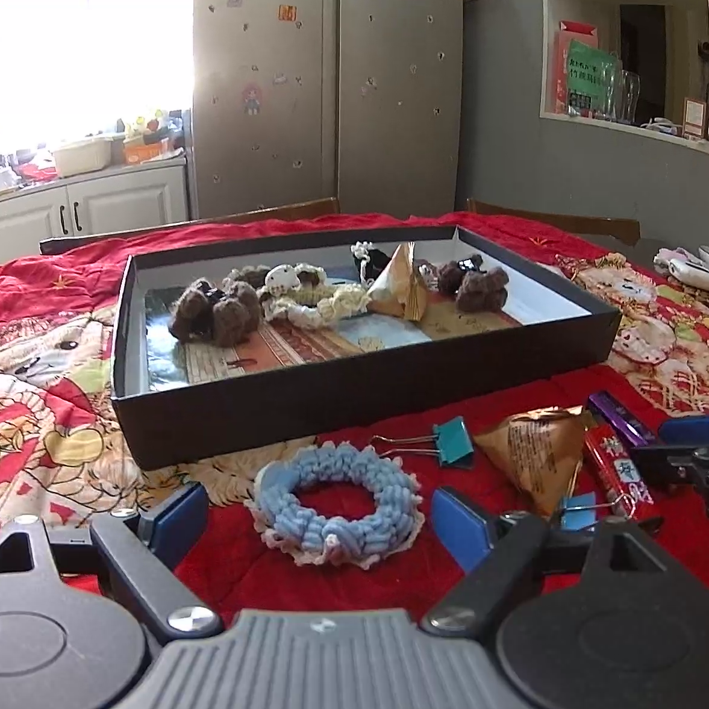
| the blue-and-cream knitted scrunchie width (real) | 0.06 m. |
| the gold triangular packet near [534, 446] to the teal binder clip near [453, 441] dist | 0.04 m. |
